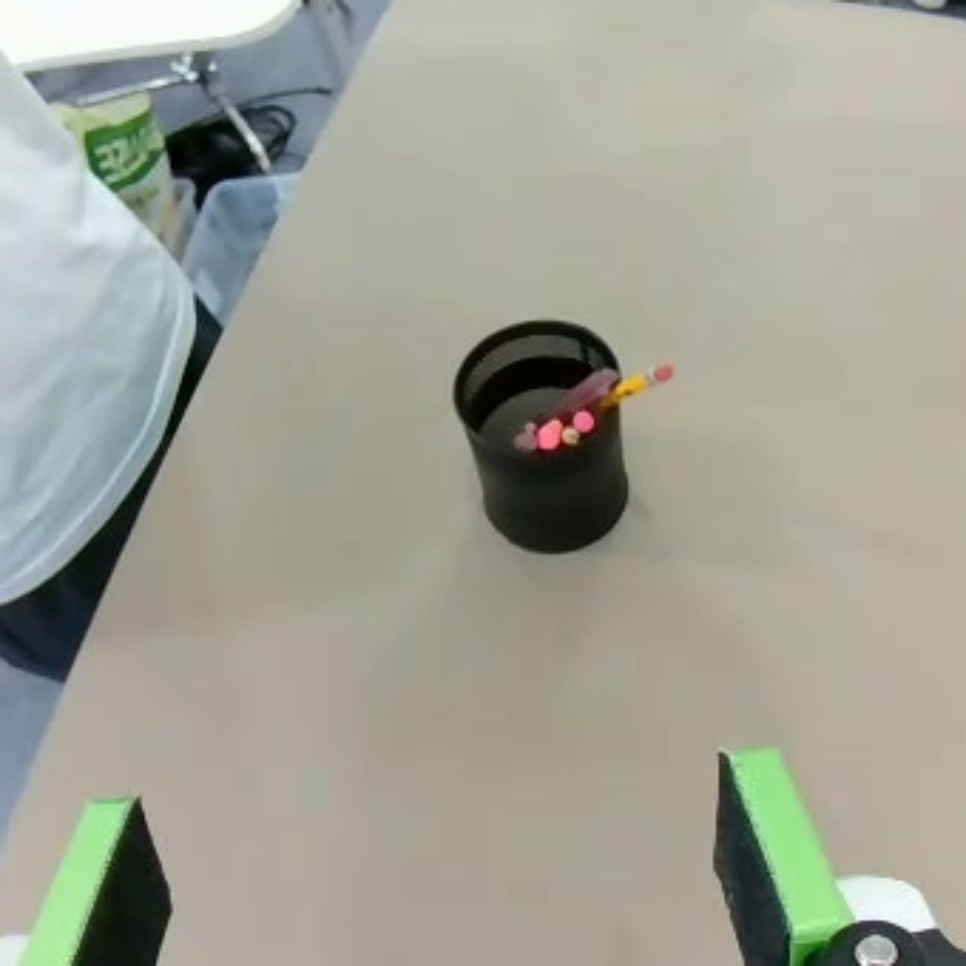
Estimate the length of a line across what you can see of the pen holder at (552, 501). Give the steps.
True span ≈ 12.3 cm
Opposite edges: (532, 322), (549, 551)
Apparent span = √((549 − 532)² + (551 − 322)²) = 230 px
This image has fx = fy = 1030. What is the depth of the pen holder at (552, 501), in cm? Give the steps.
Depth = focal length × true span ÷ apparent span = 1030 × 12.3 ÷ 230 = 55.1 cm
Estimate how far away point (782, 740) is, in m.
0.486
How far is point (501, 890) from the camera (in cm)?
47.9
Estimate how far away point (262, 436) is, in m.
0.647
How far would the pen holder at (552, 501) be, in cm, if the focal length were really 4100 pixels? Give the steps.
Depth = focal length × true span ÷ apparent span = 4100 × 12.3 ÷ 230 = 219.3 cm
